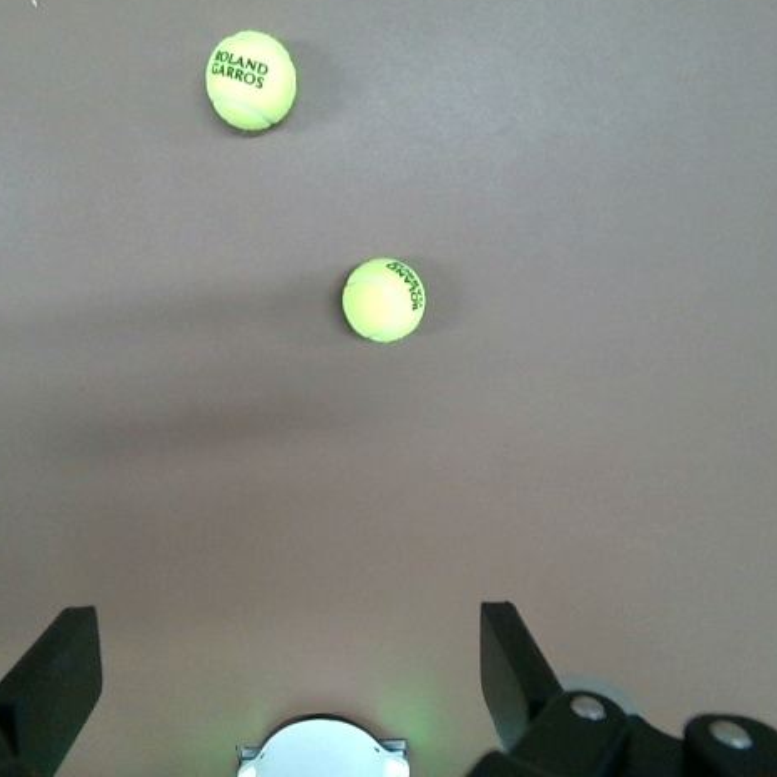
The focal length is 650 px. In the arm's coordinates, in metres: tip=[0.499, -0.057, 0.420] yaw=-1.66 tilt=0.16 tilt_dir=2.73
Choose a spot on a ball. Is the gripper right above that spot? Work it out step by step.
Ball: pixel (249, 67)
Going straight down, the gripper lands at: (339, 317)
Gap right in the image: about -0.059 m
Gap up in the image: about 0.193 m
Image right, in the arm's axes = (cos(yaw), sin(yaw)) = (cos(-1.66), sin(-1.66)) = (-0.089, -0.996)
Image up, in the arm's axes = (-sin(yaw), cos(yaw)) = (0.996, -0.089)
Move = gap right * image right + gap up * image up = -0.059 * (-0.089, -0.996) + 0.193 * (0.996, -0.089) = (0.197, 0.042) m
Goal = tip + move = (0.499, -0.057) + (0.197, 0.042) = (0.696, -0.015) m
Distance to move = sqrt(0.197^2 + 0.042^2) = 0.201 m
Lined up (within 0.02 m)? 0.201 >= 0.02, so no
